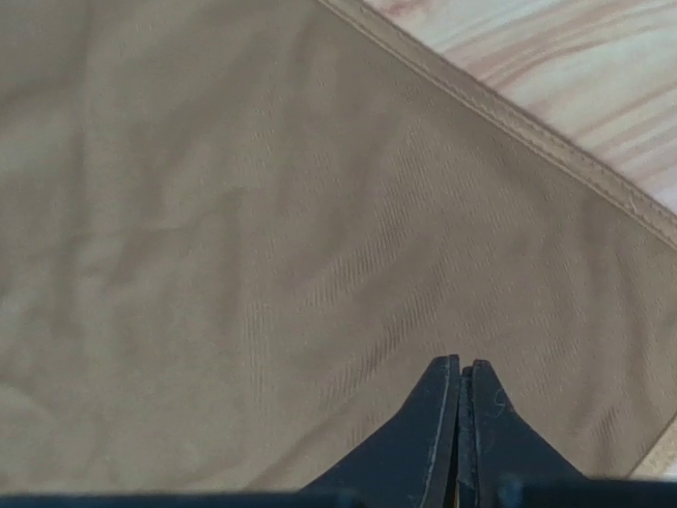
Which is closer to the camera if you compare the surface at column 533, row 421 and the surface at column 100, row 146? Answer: surface at column 533, row 421
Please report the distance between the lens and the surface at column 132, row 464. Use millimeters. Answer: 287
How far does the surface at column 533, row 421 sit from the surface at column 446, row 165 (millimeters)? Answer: 91
